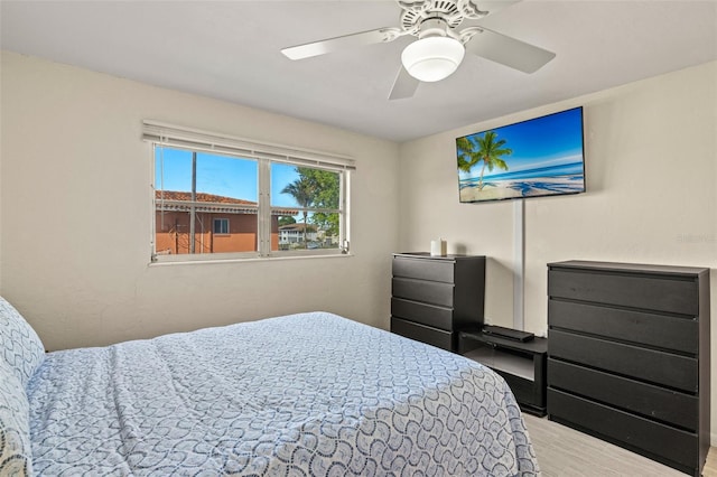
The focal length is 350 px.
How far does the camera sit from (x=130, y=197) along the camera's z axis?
2531mm

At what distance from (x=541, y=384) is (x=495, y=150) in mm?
1947

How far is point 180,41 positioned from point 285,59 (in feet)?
1.94

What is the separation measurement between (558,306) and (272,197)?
2.52 meters

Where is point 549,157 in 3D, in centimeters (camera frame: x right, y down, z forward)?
(153, -65, 280)

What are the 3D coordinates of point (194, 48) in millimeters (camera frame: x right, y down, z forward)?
(-976, -1129, 2084)

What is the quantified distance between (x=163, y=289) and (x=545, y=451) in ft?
9.22

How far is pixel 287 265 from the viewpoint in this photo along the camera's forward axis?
330 cm

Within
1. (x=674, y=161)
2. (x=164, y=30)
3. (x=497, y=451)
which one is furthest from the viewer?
(x=674, y=161)

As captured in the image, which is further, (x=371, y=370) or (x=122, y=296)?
(x=122, y=296)

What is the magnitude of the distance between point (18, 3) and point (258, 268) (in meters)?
2.14

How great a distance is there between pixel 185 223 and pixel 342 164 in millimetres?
1622

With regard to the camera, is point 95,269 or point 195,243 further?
point 195,243

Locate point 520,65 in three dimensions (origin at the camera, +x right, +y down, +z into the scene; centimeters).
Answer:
(77, -82, 167)

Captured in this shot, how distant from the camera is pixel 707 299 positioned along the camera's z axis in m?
2.12

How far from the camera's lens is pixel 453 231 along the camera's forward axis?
3.67 metres

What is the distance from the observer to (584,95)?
2707 millimetres

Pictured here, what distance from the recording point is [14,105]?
7.02ft

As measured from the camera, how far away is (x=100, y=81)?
240cm

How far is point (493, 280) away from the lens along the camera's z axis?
3.33 m

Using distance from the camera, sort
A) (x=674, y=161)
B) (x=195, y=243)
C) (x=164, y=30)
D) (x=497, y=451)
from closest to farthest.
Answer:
(x=497, y=451) < (x=164, y=30) < (x=674, y=161) < (x=195, y=243)

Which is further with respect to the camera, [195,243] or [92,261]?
[195,243]

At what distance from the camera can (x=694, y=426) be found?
191cm
